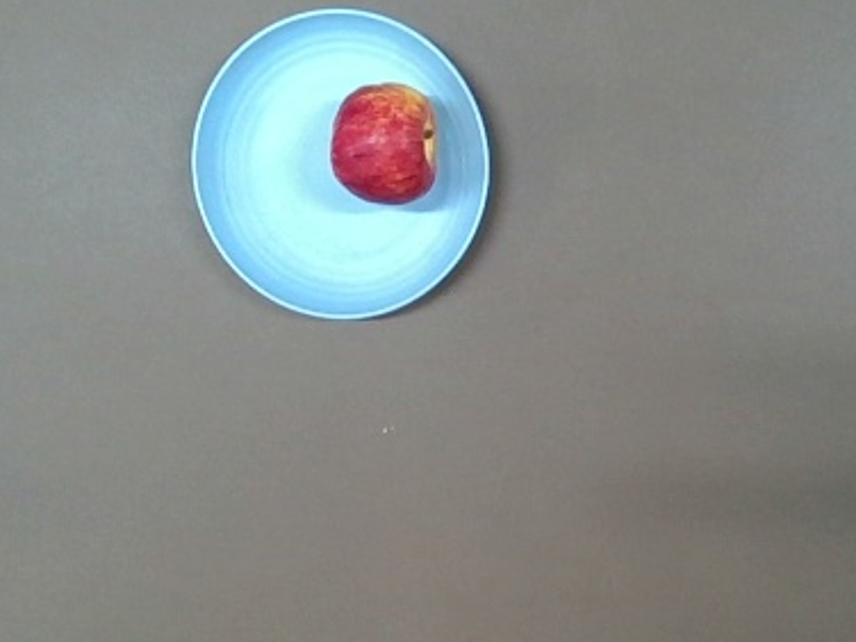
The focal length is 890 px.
Query: If the camera rolled a half turn around its lens axis, which side of the image would the blue plate at pixel (281,224) be on, left or right?
Result: Right.
Query: The blue plate at pixel (281,224) would fall on which page of a book spread, right or left, if the image is printed mirrored?
Result: Right.
